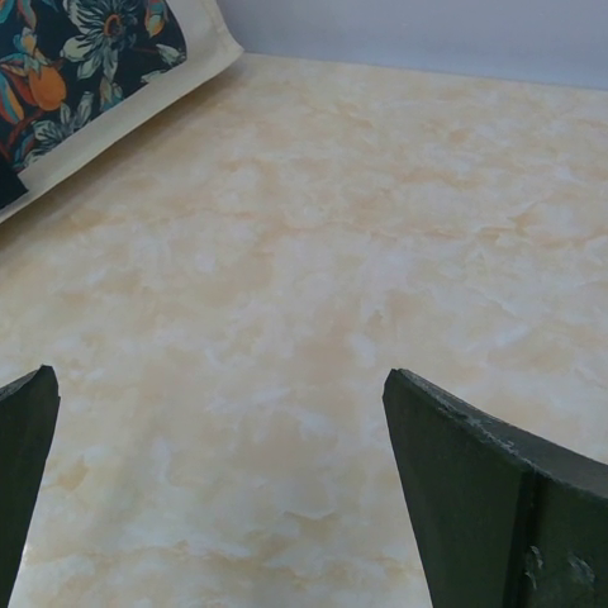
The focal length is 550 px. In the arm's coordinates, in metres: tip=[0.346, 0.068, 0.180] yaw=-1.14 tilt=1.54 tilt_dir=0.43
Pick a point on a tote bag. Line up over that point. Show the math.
Tote bag: pixel (62, 69)
Where the gripper would land: (272, 547)
Offset right in the picture ≈ -0.130 m
Offset up in the picture ≈ 0.307 m
Picture right, in the arm's axes = (cos(yaw), sin(yaw)) = (cos(-1.14), sin(-1.14)) = (0.418, -0.909)
Picture up, in the arm's axes = (-sin(yaw), cos(yaw)) = (0.909, 0.418)
Move = offset right × picture right + offset up × picture up = -0.130 × (0.418, -0.909) + 0.307 × (0.909, 0.418) = (0.225, 0.246) m
Goal = tip + move = (0.346, 0.068) + (0.225, 0.246) = (0.571, 0.314) m
Distance to move = √(0.225² + 0.246²) = 0.333 m
Already lined up (within 0.02 m)? 0.333 ≥ 0.02, so no
